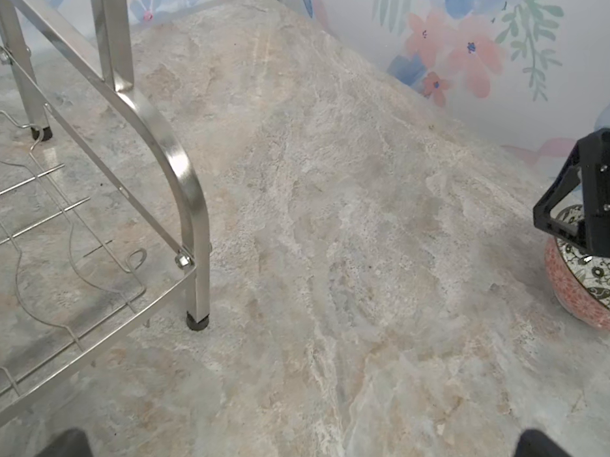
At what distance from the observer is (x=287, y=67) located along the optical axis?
0.545 metres

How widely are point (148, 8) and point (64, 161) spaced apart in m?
0.283

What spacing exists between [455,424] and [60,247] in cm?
32.0

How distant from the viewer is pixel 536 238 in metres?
0.451

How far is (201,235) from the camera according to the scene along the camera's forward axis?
9.89 inches

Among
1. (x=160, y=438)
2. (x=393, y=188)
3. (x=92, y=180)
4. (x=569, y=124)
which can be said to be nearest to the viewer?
(x=160, y=438)

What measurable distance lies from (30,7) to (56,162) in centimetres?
15.8

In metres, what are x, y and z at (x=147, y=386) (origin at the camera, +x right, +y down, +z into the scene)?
(-0.104, 0.096, 0.298)

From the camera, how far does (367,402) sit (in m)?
0.320

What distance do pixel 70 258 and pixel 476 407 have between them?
12.73 inches

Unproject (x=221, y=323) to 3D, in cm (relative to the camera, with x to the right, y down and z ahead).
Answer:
(-6.2, 6.5, 33.3)

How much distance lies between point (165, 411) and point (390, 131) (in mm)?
361

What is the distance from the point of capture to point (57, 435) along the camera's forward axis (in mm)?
271

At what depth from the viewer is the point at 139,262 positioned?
34.7 cm

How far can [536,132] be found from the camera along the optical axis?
56.0 centimetres

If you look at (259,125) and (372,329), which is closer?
(372,329)

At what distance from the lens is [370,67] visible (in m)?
0.583

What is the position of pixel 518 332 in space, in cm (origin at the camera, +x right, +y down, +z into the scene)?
(18.2, 8.2, 38.0)

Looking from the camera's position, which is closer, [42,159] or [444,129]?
[42,159]

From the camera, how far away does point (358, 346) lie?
13.55 inches

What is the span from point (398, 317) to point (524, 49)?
36.5cm

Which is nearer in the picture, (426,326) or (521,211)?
(426,326)

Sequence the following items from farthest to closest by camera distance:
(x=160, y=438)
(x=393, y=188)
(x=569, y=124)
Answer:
(x=569, y=124)
(x=393, y=188)
(x=160, y=438)
